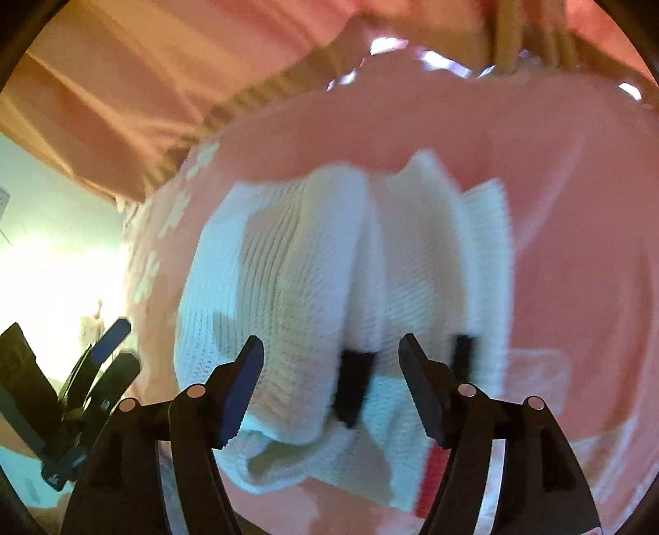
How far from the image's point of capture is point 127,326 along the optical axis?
176 mm

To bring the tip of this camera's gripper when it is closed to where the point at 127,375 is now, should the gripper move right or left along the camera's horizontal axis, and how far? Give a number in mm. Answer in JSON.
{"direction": "left", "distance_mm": 125}

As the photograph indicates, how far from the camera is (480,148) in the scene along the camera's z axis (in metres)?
0.186

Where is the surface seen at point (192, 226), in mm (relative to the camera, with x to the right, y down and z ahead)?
(-233, -84, 377)

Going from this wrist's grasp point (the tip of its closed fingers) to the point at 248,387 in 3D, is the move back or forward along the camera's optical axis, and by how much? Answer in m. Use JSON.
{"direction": "back", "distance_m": 0.041}

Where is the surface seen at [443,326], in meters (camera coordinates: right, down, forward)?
(0.066, 0.030, 0.141)

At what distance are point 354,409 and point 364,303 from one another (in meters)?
0.066

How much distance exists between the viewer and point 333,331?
0.448 feet

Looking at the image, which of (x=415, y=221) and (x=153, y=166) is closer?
(x=415, y=221)

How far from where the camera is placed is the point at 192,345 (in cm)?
17.4

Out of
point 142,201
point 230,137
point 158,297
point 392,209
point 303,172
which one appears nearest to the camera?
point 392,209

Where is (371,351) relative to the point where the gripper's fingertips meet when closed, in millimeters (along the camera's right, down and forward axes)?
(22, 8, 16)

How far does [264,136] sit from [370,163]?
226 mm

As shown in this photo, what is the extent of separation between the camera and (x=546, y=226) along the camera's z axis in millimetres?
143

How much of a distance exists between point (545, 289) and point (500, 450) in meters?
0.112

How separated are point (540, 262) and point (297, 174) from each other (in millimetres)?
267

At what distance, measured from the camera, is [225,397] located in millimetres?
70

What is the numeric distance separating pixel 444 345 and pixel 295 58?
0.429 meters

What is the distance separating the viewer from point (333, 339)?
0.136 m

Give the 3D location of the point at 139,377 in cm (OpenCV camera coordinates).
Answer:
(-32.9, 17.2, 32.2)

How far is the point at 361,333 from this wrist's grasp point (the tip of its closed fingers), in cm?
2.3

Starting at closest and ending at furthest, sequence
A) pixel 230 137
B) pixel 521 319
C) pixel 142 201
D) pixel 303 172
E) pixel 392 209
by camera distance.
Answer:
pixel 521 319
pixel 392 209
pixel 303 172
pixel 230 137
pixel 142 201

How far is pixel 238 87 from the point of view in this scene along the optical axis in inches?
13.12

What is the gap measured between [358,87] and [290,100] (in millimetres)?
132

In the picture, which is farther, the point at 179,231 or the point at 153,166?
the point at 153,166

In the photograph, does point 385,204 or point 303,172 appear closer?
point 385,204

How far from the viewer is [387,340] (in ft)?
0.484
